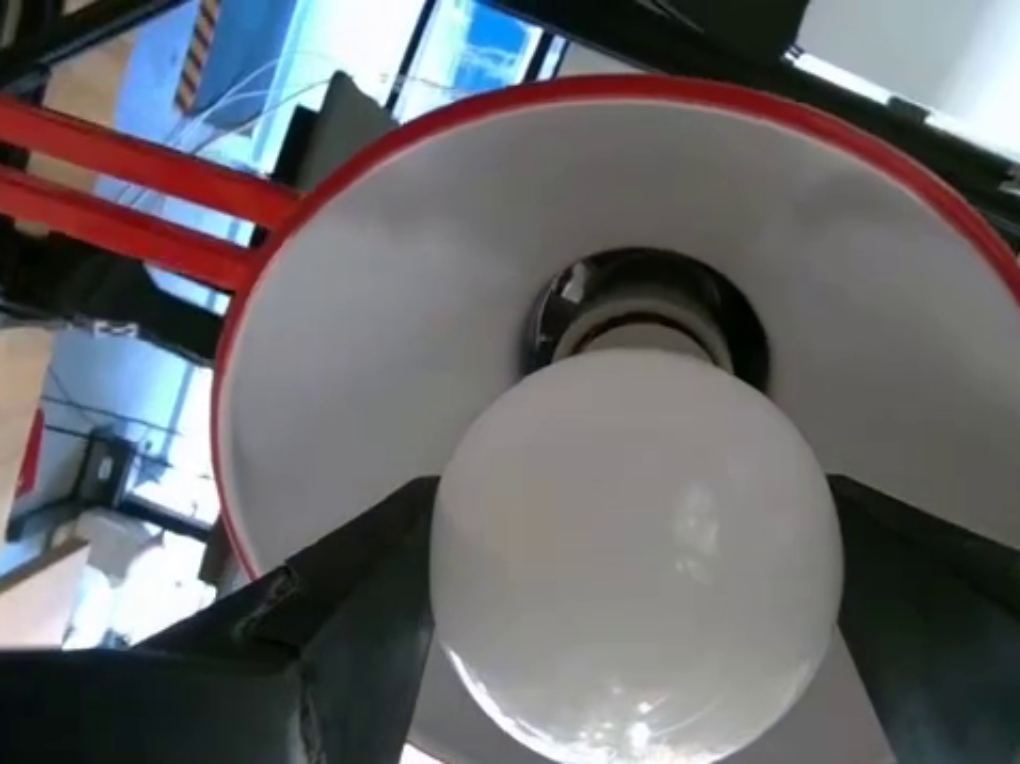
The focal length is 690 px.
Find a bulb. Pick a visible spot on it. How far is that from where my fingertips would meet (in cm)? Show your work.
Where the fingertips would meet: pixel (638, 503), depth ≈ 10.9 cm
Bulb: pixel (634, 579), depth ≈ 8.4 cm
Ahead = object depth − fingertip depth = 8.4 − 10.9 = -2.5 cm
Right of the fingertips ≈ -0.3 cm
Down from the fingertips ≈ 0.5 cm
Distance = √(ahead² + right² + down²) = √((-2.5)² + (-0.3)² + 0.5²) = 2.6 cm
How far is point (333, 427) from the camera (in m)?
0.146
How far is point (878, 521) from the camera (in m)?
0.086
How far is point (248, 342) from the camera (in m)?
0.128
